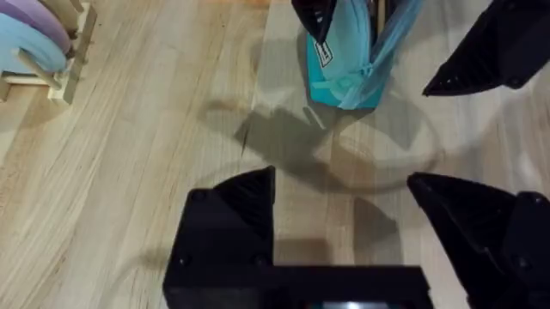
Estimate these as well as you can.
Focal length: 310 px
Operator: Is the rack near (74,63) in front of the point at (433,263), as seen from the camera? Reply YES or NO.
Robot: NO
